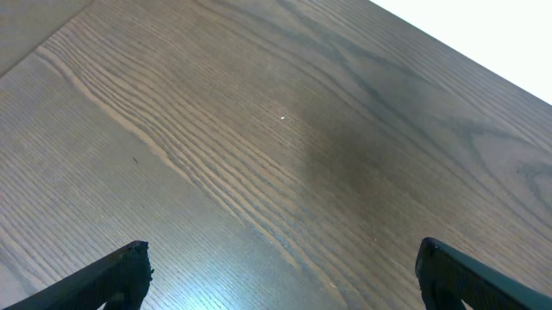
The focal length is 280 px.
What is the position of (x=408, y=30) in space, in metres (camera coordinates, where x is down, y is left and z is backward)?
(-0.174, -0.181, -0.386)

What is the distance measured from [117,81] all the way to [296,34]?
0.246m

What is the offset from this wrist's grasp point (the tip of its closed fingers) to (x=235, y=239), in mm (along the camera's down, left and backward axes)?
(60, 45, -215)

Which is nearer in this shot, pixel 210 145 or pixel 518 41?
pixel 210 145

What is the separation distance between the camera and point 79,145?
339 millimetres

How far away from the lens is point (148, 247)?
30.8 centimetres

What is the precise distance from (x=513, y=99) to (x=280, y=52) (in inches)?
12.14

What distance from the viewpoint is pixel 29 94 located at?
1.175 feet

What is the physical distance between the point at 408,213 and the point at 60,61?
483 mm

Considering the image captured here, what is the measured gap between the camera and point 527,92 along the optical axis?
36.0 centimetres

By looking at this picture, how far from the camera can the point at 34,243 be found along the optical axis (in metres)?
0.308

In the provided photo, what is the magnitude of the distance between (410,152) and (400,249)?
11.4 centimetres

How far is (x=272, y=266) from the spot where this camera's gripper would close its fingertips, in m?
0.224

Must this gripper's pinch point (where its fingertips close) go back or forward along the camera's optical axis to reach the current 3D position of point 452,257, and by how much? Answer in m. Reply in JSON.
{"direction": "back", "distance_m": 0.017}

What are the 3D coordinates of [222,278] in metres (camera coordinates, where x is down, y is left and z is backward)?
(0.132, 0.059, -0.299)

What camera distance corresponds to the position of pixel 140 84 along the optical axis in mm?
362

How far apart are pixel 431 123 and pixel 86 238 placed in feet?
1.407

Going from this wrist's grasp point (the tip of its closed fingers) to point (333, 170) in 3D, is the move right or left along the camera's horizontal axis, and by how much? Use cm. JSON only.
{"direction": "right", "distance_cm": 6.6}

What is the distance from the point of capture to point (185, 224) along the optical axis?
1.032ft

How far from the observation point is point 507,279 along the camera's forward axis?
66 millimetres

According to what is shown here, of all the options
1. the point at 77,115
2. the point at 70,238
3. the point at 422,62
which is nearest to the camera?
the point at 70,238

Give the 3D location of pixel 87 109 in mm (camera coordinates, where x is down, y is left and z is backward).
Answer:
(-58, 242, -352)

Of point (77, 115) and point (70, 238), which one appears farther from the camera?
point (77, 115)

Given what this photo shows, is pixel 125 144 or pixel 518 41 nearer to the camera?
pixel 125 144

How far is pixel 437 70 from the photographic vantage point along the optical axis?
14.53 inches

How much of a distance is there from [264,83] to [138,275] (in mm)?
305

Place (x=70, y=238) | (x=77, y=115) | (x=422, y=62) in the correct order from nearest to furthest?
1. (x=70, y=238)
2. (x=77, y=115)
3. (x=422, y=62)
